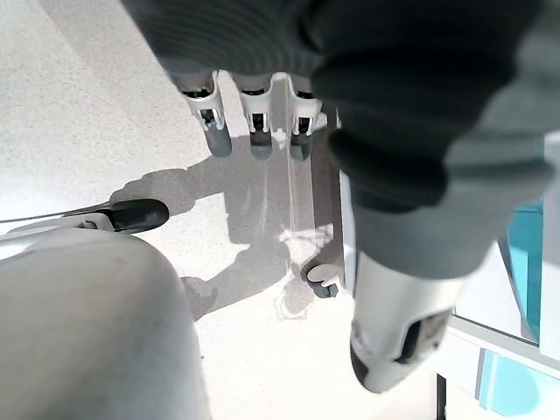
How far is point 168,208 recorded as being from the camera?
65.0 cm

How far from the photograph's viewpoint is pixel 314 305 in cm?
86.4

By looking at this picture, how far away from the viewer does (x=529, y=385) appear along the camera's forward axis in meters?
0.435

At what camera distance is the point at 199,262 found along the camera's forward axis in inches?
27.32

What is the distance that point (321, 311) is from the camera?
0.878 metres

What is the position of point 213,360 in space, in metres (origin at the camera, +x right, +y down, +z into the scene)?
(-0.172, 0.352, 0.732)

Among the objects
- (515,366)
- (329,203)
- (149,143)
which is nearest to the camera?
(515,366)

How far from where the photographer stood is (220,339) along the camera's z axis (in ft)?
2.415

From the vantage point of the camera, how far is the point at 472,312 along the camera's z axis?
0.449 metres

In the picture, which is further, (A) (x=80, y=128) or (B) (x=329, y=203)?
(B) (x=329, y=203)

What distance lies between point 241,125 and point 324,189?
312 mm

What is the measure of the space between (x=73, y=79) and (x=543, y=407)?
3.402 feet

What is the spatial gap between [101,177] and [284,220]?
1.517 feet

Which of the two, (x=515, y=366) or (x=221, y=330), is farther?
(x=221, y=330)

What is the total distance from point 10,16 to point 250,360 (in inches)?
36.78

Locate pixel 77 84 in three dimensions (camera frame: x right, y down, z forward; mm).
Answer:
(-409, -301, 556)

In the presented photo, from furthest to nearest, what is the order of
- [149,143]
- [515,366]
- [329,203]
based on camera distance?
1. [329,203]
2. [149,143]
3. [515,366]

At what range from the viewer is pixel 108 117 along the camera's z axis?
0.584m

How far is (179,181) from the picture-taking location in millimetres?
658

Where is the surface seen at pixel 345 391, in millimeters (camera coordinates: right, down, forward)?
(245, 571, 956)

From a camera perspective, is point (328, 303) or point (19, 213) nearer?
point (19, 213)

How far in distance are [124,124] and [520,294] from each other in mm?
783

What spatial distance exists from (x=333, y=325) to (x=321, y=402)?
0.868 feet
